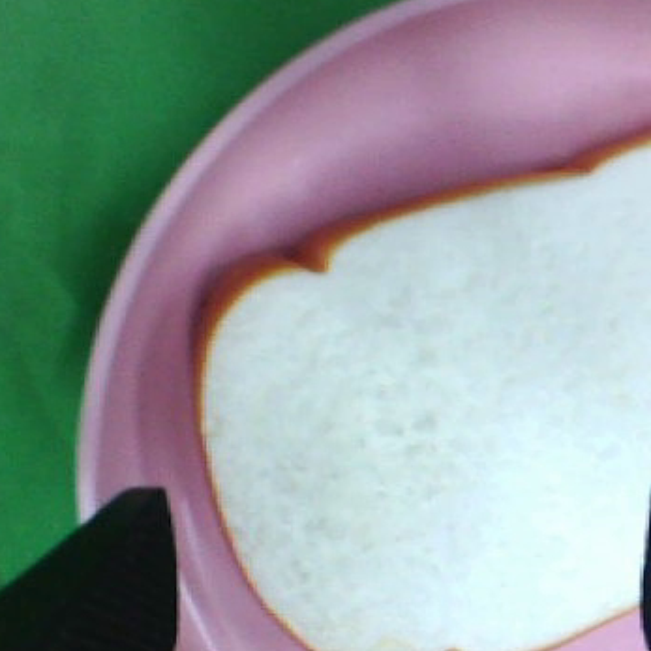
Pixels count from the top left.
Input: Is the plate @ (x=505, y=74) inside 20 centimetres of the manipulator's finger tips? (Y/N)
Output: Y
Input: Identify whether the bread is left or right of the gripper in the image.
Output: right
